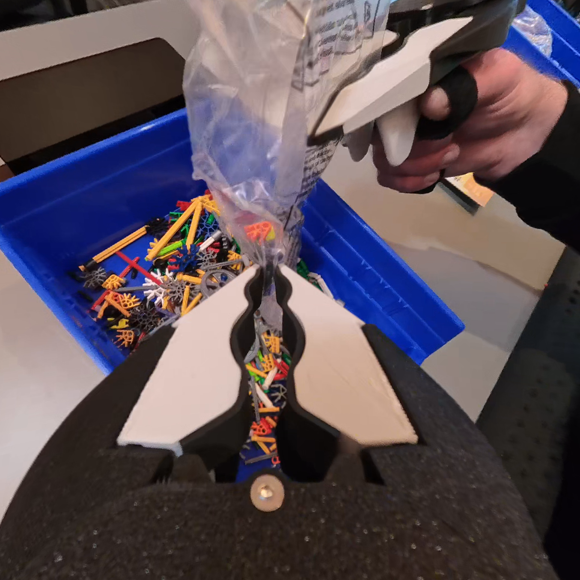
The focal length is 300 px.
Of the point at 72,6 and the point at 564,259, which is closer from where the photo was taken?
the point at 564,259

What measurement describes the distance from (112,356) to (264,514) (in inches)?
6.66

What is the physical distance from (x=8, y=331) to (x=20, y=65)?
301 mm

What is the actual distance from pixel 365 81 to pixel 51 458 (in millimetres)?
189

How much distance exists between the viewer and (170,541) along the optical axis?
0.043 m

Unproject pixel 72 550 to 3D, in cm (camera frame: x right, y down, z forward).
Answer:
(-3.2, 3.8, 4.2)

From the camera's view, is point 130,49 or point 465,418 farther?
point 130,49

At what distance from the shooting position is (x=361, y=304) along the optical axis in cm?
30.4

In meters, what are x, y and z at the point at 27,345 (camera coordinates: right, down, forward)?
(-0.214, 0.045, 0.232)

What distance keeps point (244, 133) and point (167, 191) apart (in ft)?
0.655

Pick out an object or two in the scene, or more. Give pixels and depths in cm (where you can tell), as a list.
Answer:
- orange connector (258, 231): 12.8 cm
- dark cut-out (69, 102): 32.5 cm
- clear plastic bag (256, 95)

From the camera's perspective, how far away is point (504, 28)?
6.49 inches

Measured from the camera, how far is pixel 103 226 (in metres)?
0.255

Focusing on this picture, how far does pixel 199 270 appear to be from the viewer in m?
0.279

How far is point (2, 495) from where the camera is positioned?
19.5cm

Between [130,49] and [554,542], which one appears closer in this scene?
[554,542]

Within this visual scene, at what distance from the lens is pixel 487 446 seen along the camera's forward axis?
6.4 centimetres

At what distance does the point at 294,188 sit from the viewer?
0.421ft
